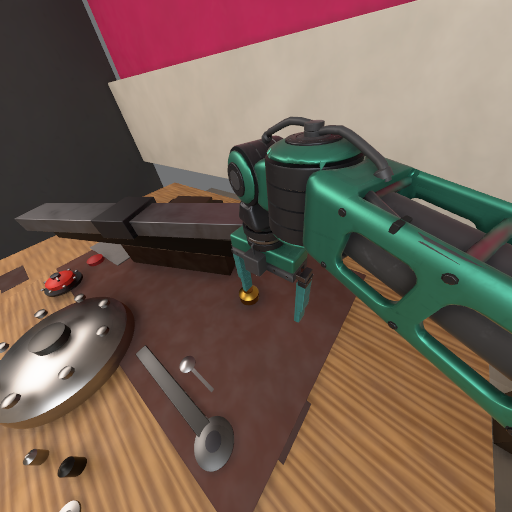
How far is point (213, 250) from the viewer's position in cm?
44.7

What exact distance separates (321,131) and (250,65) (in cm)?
96.2

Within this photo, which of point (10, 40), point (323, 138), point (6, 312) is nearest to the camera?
point (323, 138)

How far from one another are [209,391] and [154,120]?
1743 mm

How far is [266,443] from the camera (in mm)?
332

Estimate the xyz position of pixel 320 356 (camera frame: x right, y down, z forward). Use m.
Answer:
(0.142, 0.221, 0.424)

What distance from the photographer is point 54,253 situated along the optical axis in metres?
0.846

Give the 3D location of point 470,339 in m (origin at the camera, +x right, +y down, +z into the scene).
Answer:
(0.108, 0.042, 0.097)

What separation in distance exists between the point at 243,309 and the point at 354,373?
0.289m

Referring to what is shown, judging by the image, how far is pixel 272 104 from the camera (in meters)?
0.841

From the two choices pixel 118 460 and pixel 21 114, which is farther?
pixel 21 114

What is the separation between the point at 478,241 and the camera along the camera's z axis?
9.6 centimetres

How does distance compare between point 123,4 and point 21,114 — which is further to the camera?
point 21,114

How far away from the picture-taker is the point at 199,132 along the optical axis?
1.203 meters

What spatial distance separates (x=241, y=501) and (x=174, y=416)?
6.68 inches

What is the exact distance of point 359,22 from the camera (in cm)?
56.1

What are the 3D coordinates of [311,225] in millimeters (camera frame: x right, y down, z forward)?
(43, -24, 149)

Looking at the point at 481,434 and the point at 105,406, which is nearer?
the point at 481,434

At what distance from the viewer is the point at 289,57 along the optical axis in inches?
27.92

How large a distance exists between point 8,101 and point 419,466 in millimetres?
2360

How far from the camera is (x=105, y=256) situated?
776 mm

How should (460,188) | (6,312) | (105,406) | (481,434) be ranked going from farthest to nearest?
1. (6,312)
2. (105,406)
3. (481,434)
4. (460,188)

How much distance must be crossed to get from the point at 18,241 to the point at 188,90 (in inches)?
64.34
